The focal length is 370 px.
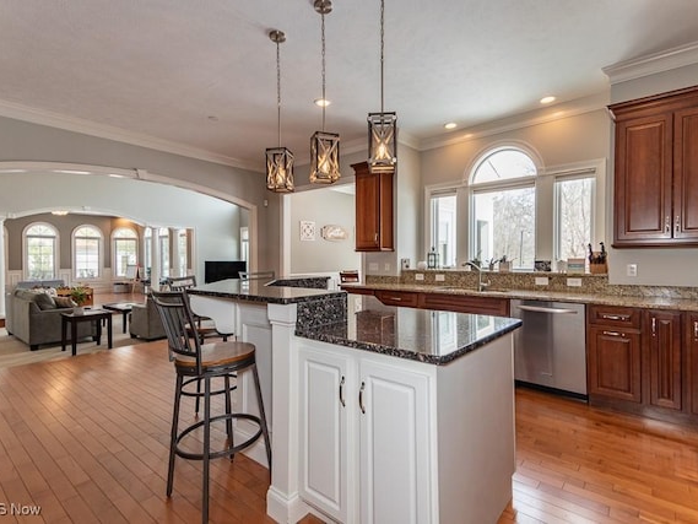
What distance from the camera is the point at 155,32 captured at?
106 inches

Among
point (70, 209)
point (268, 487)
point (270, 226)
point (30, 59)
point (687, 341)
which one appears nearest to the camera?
point (268, 487)

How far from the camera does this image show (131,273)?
14.4 metres

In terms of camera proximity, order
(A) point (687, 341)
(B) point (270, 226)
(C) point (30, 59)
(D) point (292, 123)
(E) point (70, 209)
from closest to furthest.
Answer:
(A) point (687, 341)
(C) point (30, 59)
(D) point (292, 123)
(B) point (270, 226)
(E) point (70, 209)

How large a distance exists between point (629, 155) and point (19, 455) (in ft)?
16.6

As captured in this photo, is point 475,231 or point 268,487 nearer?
point 268,487

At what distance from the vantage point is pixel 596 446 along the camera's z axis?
8.08 ft

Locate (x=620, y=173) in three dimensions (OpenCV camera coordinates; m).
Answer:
(2.32, -0.76, 3.09)

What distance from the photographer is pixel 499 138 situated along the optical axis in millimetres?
4405

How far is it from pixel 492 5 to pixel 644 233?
2.17m

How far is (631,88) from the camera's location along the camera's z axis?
3.11m

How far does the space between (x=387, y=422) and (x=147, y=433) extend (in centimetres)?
225

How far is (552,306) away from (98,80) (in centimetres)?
453

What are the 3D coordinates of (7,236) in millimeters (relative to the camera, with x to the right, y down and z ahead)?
(-10462, -797, 11976)

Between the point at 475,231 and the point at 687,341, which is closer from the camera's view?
the point at 687,341

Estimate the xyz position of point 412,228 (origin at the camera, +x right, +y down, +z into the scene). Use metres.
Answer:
(0.88, -0.45, 5.05)

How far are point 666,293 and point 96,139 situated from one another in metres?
6.18

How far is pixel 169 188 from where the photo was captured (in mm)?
11460

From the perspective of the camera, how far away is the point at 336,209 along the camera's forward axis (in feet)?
29.5

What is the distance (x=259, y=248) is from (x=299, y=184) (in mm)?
1386

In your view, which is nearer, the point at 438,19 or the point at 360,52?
the point at 438,19

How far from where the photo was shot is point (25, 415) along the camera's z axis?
323cm

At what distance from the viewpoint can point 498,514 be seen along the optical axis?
1800mm
